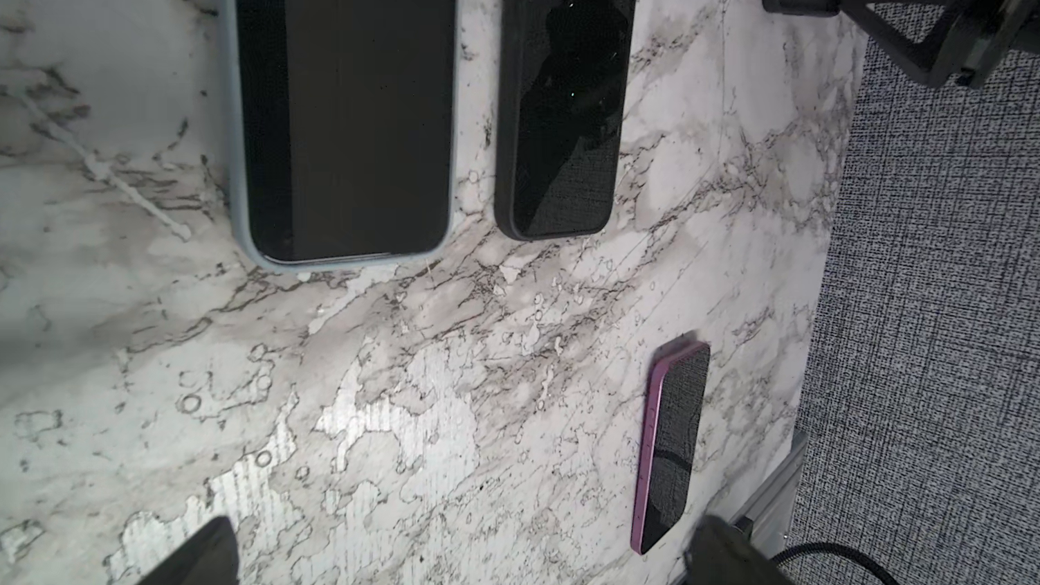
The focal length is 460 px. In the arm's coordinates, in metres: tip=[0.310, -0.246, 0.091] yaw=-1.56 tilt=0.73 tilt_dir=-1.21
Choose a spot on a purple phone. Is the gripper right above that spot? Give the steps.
Purple phone: pixel (679, 374)
Where the gripper would land: (294, 393)
Offset right in the image ≈ 0.264 m
Offset up in the image ≈ -0.067 m (as if seen from straight overhead; perspective puts the point's pixel above the landing spot)
Image right, in the arm's axes = (cos(yaw), sin(yaw)) = (cos(-1.56), sin(-1.56)) = (0.011, -1.000)
Image up, in the arm's axes = (-sin(yaw), cos(yaw)) = (1.000, 0.011)
Move = offset right · image right + offset up · image up = 0.264 · (0.011, -1.000) + (-0.067) · (1.000, 0.011) = (-0.064, -0.265) m
Goal = tip + move = (0.310, -0.246) + (-0.064, -0.265) = (0.246, -0.511) m
Distance to move = √((-0.064)² + (-0.265)²) = 0.273 m
Lined up (within 0.02 m)? 0.273 ≥ 0.02, so no
